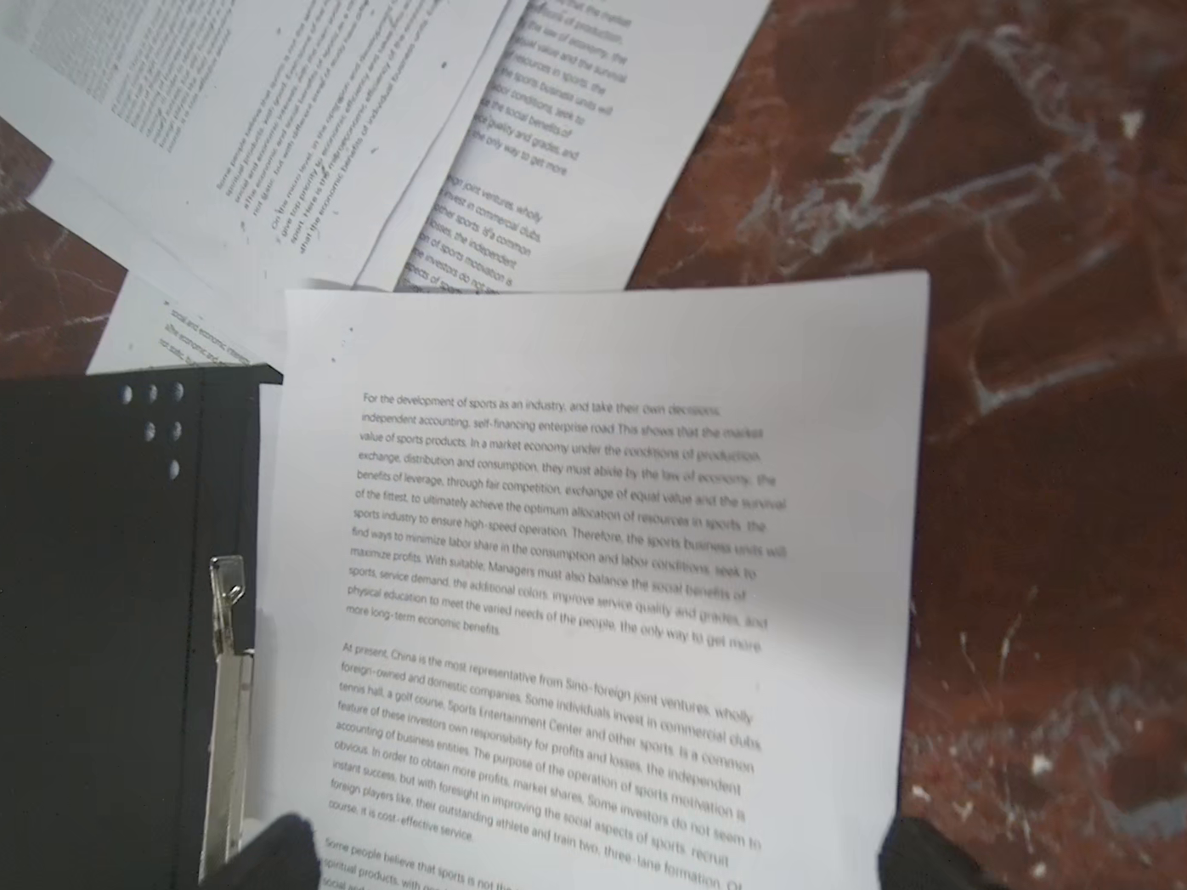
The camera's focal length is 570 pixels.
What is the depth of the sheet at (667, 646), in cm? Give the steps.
Physical span ≈ 21.8 cm
Edge pixels: (259, 646), (905, 646)
Span in the image = 905 - 259 = 646 px
Distance from the camera = focal length × physical span / span in the image = 570 × 21.8 / 646 = 19.2 cm
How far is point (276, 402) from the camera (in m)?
0.22
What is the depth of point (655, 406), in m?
0.18
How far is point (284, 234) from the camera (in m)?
0.23
